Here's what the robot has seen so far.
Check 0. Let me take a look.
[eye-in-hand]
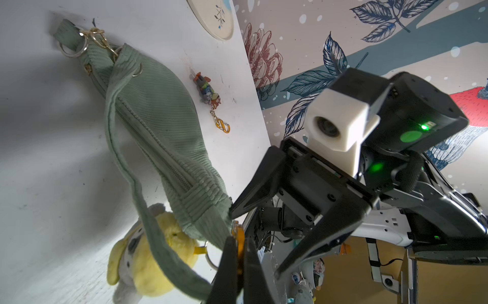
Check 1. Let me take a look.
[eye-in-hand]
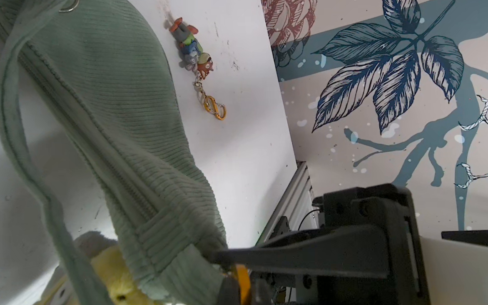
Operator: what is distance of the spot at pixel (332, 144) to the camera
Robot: The depth is 73.8 cm.
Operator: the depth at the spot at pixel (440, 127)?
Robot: I'd say 61.5 cm.
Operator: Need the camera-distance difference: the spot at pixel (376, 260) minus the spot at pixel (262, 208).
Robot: Something like -40.4 cm.
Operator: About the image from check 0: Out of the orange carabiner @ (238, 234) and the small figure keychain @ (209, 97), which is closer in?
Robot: The nearer one is the orange carabiner.
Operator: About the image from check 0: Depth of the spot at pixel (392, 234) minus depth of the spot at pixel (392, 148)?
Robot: Roughly 16.5 cm farther from the camera.
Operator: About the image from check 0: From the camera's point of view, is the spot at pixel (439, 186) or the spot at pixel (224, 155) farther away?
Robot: That's the spot at pixel (224, 155).
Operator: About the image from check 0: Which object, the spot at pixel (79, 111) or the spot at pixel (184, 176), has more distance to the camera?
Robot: Looks like the spot at pixel (79, 111).
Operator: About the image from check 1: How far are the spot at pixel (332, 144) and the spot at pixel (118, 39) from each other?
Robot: The distance is about 60.9 cm.
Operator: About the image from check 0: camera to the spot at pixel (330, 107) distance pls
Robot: The depth is 11.3 cm.
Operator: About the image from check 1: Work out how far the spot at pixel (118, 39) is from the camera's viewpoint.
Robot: Roughly 24.1 cm.
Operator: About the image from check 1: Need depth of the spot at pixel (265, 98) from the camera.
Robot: About 58.6 cm from the camera.
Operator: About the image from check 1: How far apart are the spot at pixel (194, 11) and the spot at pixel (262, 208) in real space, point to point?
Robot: Best guess: 33.6 cm.
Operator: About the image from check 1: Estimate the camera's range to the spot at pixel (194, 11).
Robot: Roughly 39.0 cm.
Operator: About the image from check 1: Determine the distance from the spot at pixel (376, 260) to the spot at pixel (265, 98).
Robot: The distance is about 48.1 cm.
